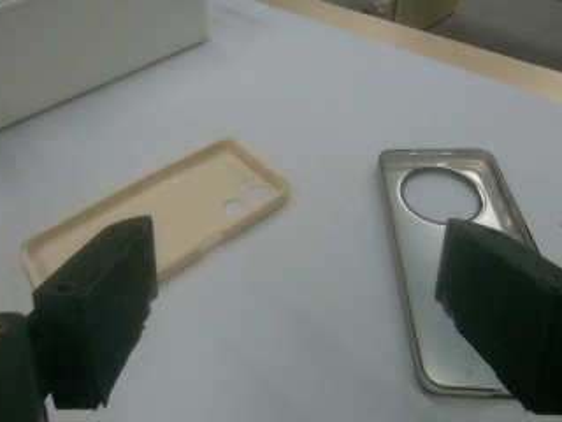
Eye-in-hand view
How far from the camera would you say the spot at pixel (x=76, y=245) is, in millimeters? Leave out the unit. 243
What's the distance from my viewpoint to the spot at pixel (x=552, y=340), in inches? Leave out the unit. 2.6
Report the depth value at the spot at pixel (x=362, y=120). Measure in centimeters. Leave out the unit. 32.6
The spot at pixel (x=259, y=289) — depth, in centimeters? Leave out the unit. 22.2
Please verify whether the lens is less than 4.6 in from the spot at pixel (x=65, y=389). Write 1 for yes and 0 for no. 1
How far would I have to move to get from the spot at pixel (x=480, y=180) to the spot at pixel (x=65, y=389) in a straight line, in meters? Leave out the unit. 0.278
